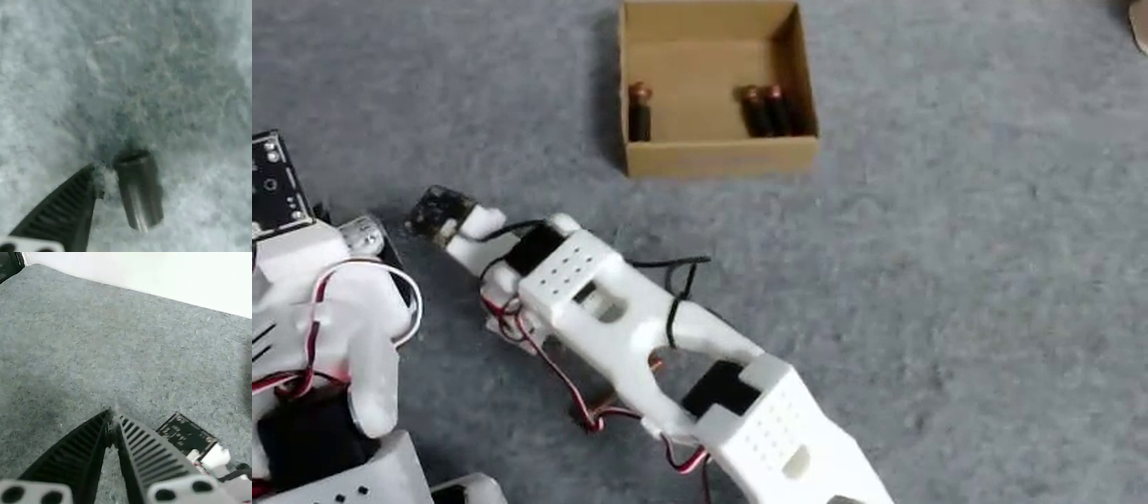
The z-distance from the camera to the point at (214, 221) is 0.14 m.
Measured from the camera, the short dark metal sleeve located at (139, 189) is 0.12 m away.
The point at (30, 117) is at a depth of 0.12 m.
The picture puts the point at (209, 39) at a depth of 0.11 m.
